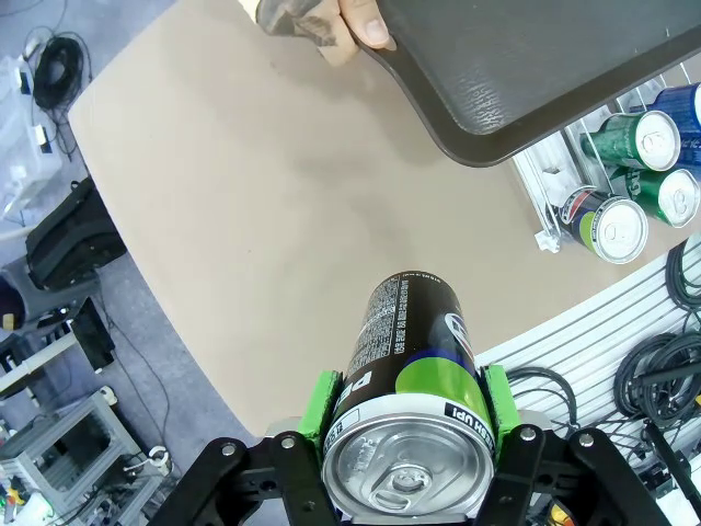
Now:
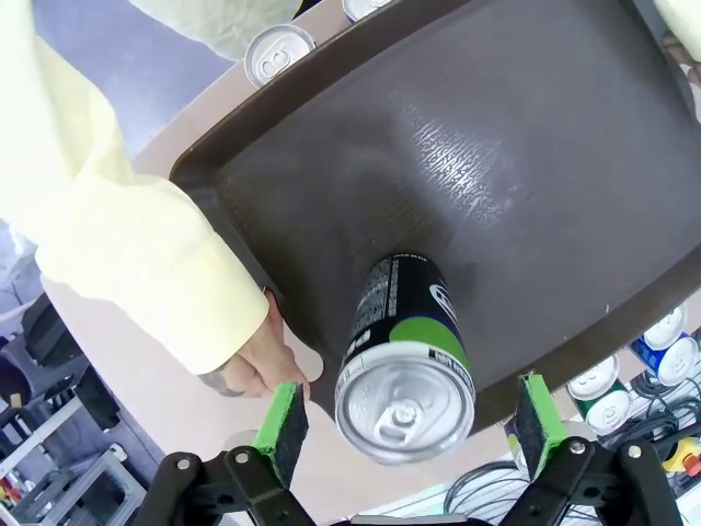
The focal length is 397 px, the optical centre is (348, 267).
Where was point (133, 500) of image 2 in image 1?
[117, 446]
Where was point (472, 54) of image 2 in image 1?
out of view
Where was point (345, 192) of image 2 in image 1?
out of view
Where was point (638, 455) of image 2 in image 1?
on the gripper
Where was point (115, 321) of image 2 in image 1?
[141, 141]
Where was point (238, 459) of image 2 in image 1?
on the gripper
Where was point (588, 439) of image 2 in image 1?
on the gripper
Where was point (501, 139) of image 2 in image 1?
out of view
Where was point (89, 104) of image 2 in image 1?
out of view
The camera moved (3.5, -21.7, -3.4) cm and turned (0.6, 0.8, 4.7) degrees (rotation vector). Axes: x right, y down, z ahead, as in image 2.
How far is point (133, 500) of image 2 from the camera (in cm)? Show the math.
Match in image 1: (117, 446)
Lens distortion: too large to triangulate
Depth by eye ≈ 163.0 cm
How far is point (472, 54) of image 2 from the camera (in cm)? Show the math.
Match in image 1: out of view, so can't triangulate
Depth by eye ≈ 22.5 cm
